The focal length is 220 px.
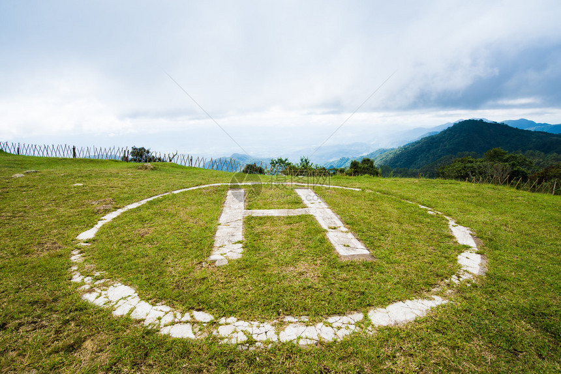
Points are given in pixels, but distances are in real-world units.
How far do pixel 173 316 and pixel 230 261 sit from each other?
1369mm

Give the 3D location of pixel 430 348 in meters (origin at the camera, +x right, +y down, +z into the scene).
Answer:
(1.65, 1.79, 2.40)

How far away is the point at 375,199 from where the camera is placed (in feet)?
27.3

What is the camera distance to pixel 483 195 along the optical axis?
29.6ft

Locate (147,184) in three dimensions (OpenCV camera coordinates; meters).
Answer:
(-5.86, -0.10, 9.60)

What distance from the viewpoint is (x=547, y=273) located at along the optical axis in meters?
3.77

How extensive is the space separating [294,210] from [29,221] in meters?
6.78

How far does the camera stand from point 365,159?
4128cm

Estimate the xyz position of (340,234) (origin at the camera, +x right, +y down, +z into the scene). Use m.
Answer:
(1.45, 1.15, 5.24)

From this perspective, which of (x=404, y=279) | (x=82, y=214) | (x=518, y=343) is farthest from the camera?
(x=82, y=214)

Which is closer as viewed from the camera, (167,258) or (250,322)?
(250,322)

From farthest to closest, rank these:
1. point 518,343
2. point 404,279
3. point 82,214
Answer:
point 82,214, point 404,279, point 518,343

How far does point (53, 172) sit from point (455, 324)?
15742 millimetres

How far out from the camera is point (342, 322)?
2746mm

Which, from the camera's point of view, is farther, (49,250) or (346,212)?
(346,212)

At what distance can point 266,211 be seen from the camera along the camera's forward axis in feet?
22.4

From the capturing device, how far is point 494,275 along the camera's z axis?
3689 mm

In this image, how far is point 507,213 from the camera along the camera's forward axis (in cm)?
694

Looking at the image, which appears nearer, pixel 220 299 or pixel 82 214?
pixel 220 299

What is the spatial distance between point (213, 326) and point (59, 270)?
2.97 metres

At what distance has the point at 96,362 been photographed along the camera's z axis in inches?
85.9

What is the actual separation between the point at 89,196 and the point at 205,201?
3845 mm

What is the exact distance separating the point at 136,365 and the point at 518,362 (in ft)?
13.0
